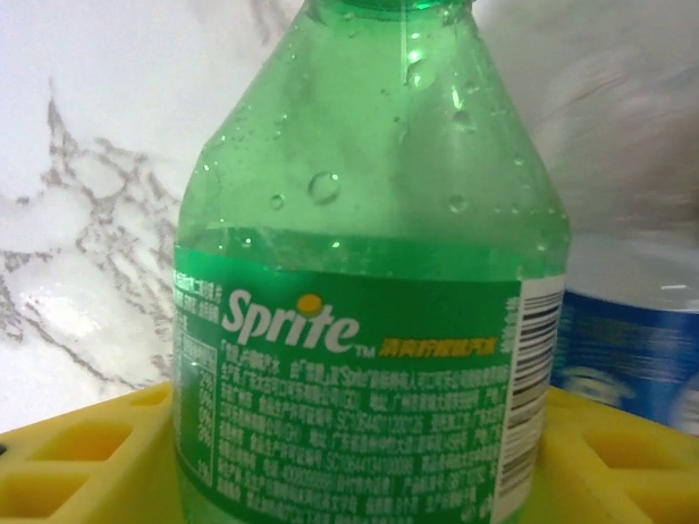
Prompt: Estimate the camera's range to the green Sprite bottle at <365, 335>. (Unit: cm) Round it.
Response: 5

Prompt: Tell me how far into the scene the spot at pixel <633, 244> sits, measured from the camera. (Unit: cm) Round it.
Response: 14

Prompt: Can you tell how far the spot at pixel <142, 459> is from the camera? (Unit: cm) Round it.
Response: 6

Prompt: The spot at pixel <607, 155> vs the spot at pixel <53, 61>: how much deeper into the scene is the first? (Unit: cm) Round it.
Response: 4

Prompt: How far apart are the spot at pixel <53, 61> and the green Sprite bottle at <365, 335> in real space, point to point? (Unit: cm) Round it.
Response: 10

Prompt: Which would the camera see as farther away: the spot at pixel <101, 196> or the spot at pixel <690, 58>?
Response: spot at pixel <690, 58>

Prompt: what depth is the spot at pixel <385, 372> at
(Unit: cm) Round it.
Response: 5

